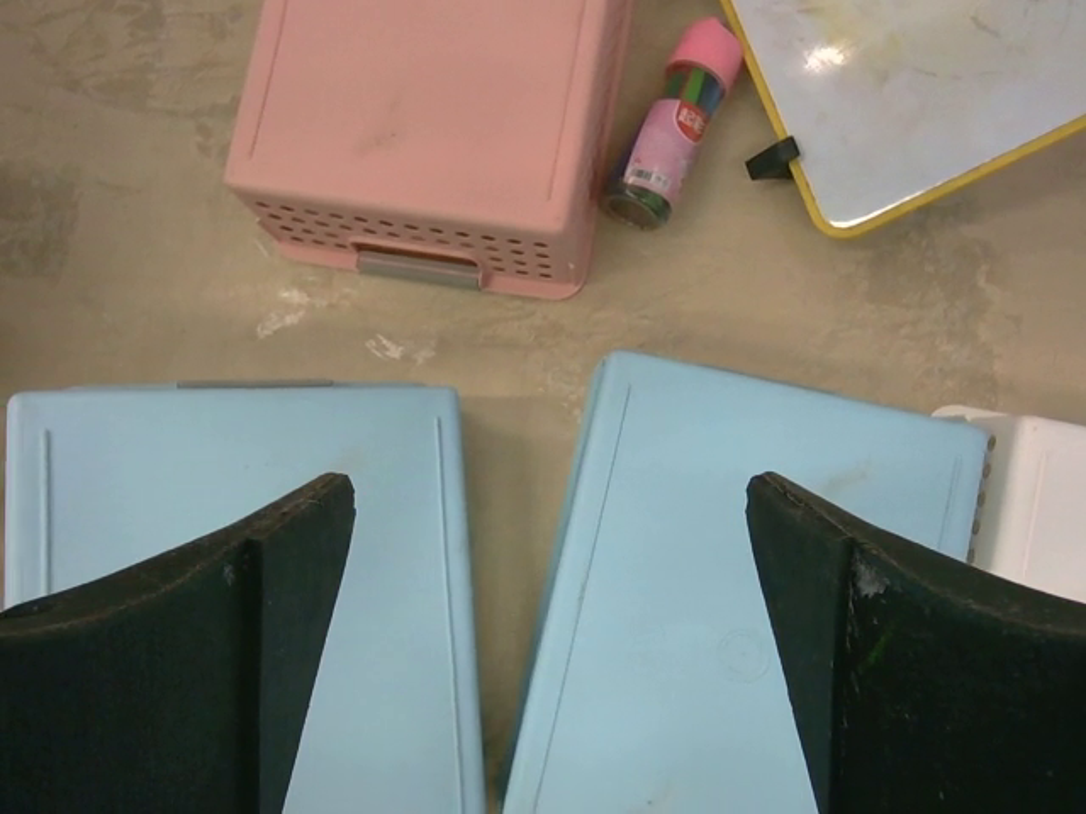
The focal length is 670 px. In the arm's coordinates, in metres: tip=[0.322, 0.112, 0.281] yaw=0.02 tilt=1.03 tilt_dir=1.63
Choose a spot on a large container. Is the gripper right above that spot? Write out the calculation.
Large container: pixel (111, 467)
Spot straight below the gripper: (576, 499)
Gap right in the picture ≈ -0.209 m
Gap up in the picture ≈ 0.015 m
Picture right, in the arm's axes = (cos(yaw), sin(yaw)) = (cos(0.02), sin(0.02)) = (1.000, 0.020)
Picture up, in the arm's axes = (-sin(yaw), cos(yaw)) = (-0.020, 1.000)
Move = gap right * picture right + gap up * picture up = -0.209 * (1.000, 0.020) + 0.015 * (-0.020, 1.000) = (-0.209, 0.011) m
Target = tip + move = (0.322, 0.112) + (-0.209, 0.011) = (0.113, 0.123) m
Length of the move = sqrt((-0.209)^2 + 0.011^2) = 0.209 m
Lined up (within 0.02 m)? 0.209 >= 0.02, so no
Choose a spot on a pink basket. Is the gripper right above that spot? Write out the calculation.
Pink basket: pixel (413, 143)
Spot straight below the gripper: (576, 499)
Gap right in the picture ≈ -0.084 m
Gap up in the picture ≈ 0.188 m
Picture right, in the arm's axes = (cos(yaw), sin(yaw)) = (cos(0.02), sin(0.02)) = (1.000, 0.020)
Picture up, in the arm's axes = (-sin(yaw), cos(yaw)) = (-0.020, 1.000)
Move = gap right * picture right + gap up * picture up = -0.084 * (1.000, 0.020) + 0.188 * (-0.020, 1.000) = (-0.088, 0.186) m
Target = tip + move = (0.322, 0.112) + (-0.088, 0.186) = (0.234, 0.298) m
Length of the move = sqrt((-0.088)^2 + 0.186^2) = 0.206 m
Lined up (within 0.02 m)? 0.206 >= 0.02, so no
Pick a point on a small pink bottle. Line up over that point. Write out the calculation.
Small pink bottle: pixel (706, 60)
Spot straight below the gripper: (576, 499)
Gap right in the picture ≈ 0.079 m
Gap up in the picture ≈ 0.259 m
Picture right, in the arm's axes = (cos(yaw), sin(yaw)) = (cos(0.02), sin(0.02)) = (1.000, 0.020)
Picture up, in the arm's axes = (-sin(yaw), cos(yaw)) = (-0.020, 1.000)
Move = gap right * picture right + gap up * picture up = 0.079 * (1.000, 0.020) + 0.259 * (-0.020, 1.000) = (0.074, 0.261) m
Target = tip + move = (0.322, 0.112) + (0.074, 0.261) = (0.396, 0.373) m
Length of the move = sqrt(0.074^2 + 0.261^2) = 0.271 m
Lined up before the move (within 0.02 m)? 0.271 >= 0.02, so no
